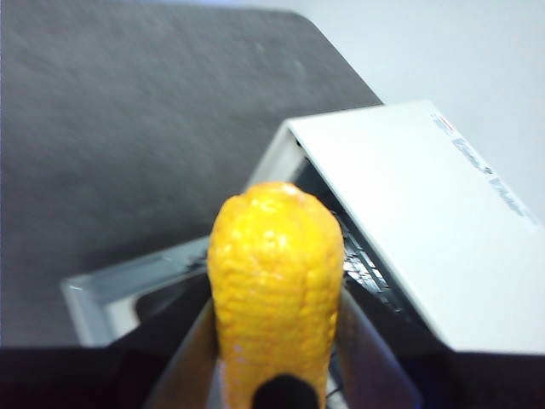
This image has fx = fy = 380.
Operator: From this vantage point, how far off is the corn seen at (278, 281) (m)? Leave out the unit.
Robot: 0.092
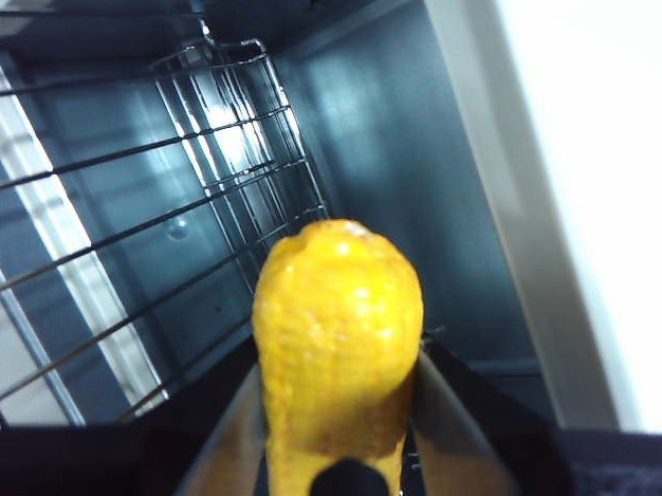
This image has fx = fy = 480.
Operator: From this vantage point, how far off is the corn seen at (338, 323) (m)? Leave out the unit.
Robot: 0.093
